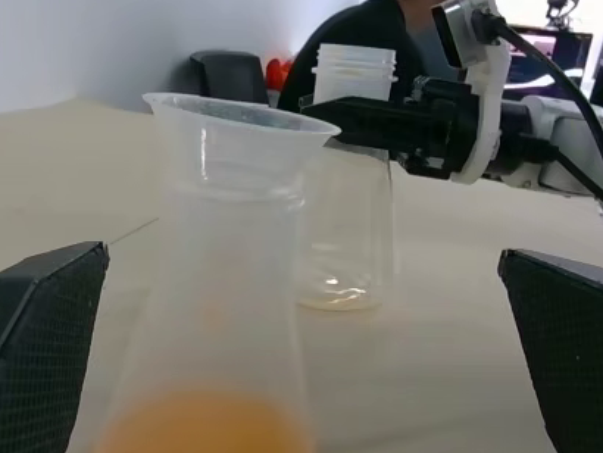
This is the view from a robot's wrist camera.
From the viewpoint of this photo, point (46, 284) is 7.1 cm away.
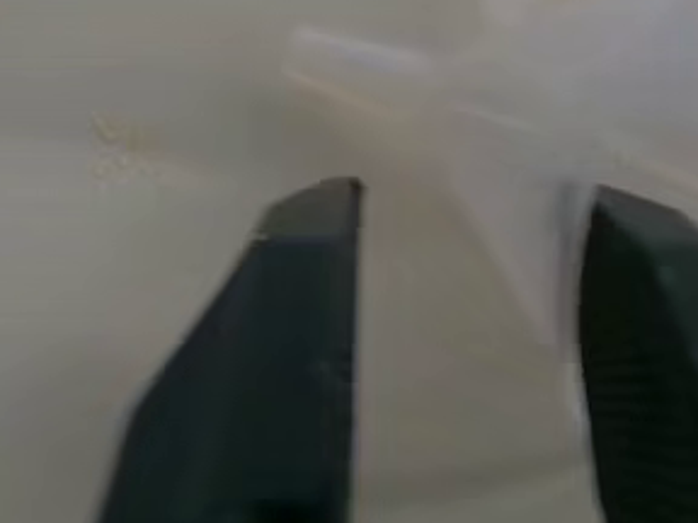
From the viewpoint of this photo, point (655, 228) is 8.2 cm away.
